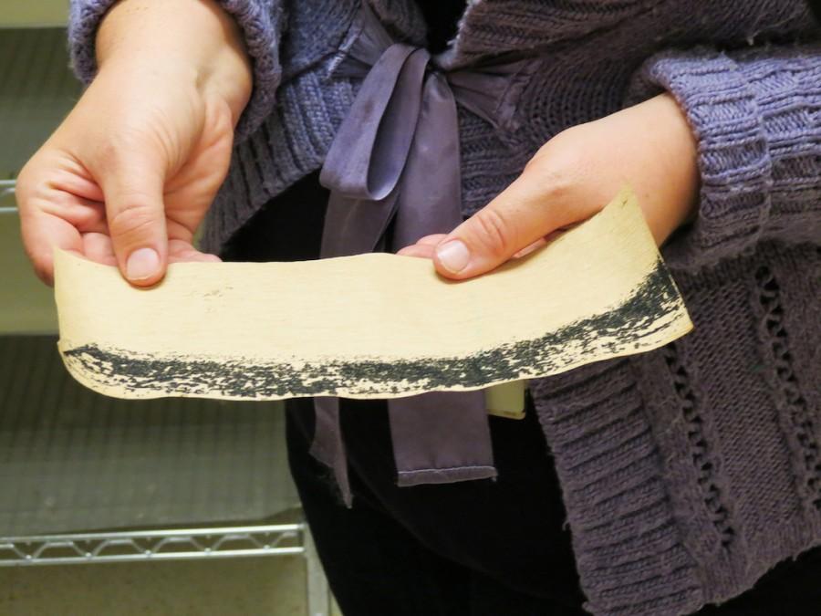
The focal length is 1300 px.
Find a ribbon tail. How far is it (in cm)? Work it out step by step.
Pixel: (428, 213)
Edges: (428, 78), (442, 483)
Size in pixels = √((442 - 428)² + (483 - 78)²) = 405 px
True size ≈ 28.0 cm
Depth = focal length × true size / size in pixels = 1300 × 28.0 / 405 = 89.9 cm
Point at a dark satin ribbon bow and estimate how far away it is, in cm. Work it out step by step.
Pixel: (417, 203)
Edges: (366, 6), (413, 481)
Size in pixels = √((413 - 366)² + (481 - 6)²) = 477 px
True size ≈ 33.0 cm
Depth = focal length × true size / size in pixels = 1300 × 33.0 / 477 = 89.9 cm
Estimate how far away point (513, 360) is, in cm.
72.8
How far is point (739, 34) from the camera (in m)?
0.827
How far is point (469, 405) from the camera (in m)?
0.896
